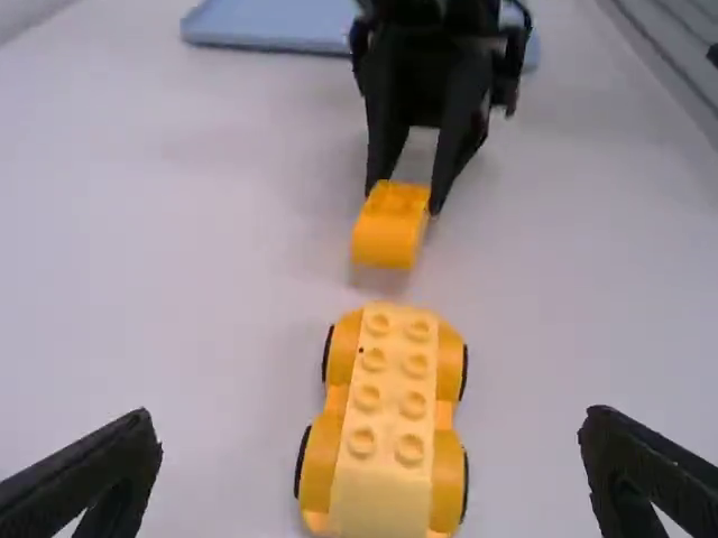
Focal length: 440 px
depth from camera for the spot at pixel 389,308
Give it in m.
0.186
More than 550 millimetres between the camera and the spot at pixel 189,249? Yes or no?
No
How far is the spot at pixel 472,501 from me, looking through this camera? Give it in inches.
6.8
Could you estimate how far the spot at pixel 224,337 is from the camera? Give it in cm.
21.8
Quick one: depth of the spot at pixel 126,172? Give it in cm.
30.5
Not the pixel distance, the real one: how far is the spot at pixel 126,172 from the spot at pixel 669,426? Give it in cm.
35.5
